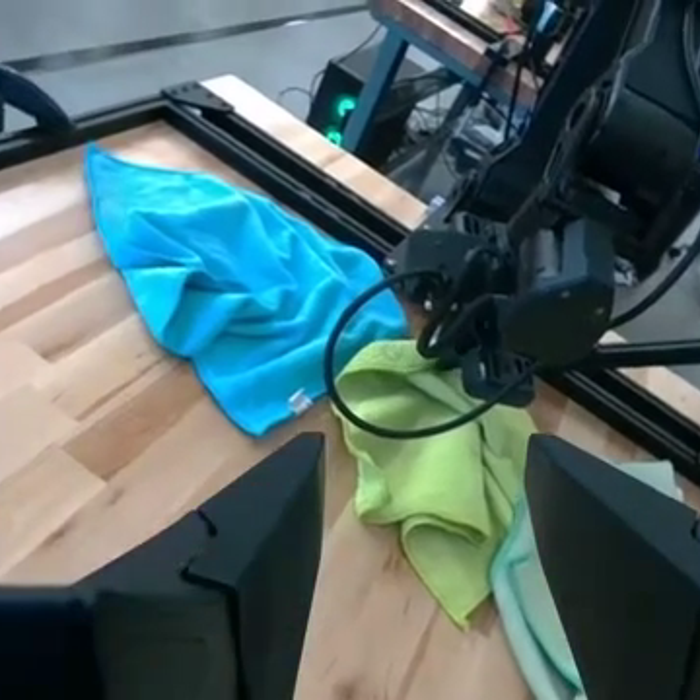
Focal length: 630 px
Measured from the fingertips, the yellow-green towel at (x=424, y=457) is 393 millimeters away.
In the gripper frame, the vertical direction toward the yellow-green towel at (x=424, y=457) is down.
